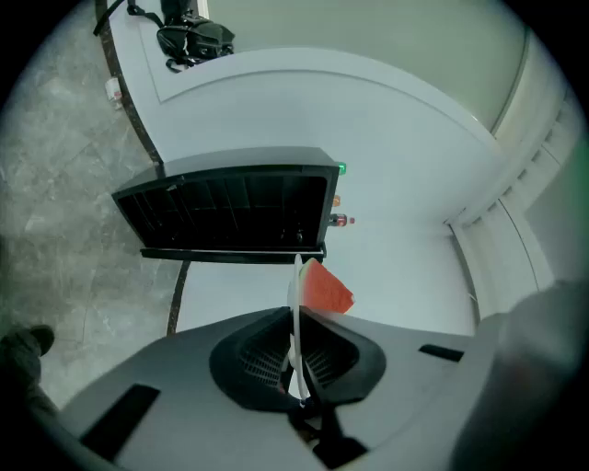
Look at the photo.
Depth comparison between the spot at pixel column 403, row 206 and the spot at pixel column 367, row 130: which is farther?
the spot at pixel column 403, row 206
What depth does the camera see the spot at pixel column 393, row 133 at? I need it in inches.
20.6 inches
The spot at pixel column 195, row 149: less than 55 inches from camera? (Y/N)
Y
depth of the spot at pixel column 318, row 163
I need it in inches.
16.0 inches
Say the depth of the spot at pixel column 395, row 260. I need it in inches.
37.1 inches
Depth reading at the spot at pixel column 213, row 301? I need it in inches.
32.6 inches
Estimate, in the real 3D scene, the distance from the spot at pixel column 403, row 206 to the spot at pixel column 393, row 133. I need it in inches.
20.9 inches
